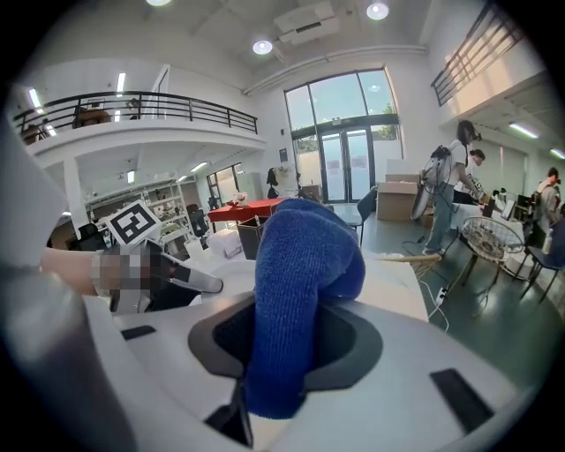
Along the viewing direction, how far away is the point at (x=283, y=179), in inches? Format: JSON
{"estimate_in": 172.2}
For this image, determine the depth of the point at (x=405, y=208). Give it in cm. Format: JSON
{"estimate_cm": 203.8}
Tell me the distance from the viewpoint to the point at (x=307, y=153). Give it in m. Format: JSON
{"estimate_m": 4.087}
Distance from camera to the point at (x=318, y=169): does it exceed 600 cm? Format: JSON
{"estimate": false}
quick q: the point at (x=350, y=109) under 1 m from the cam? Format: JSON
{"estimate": false}
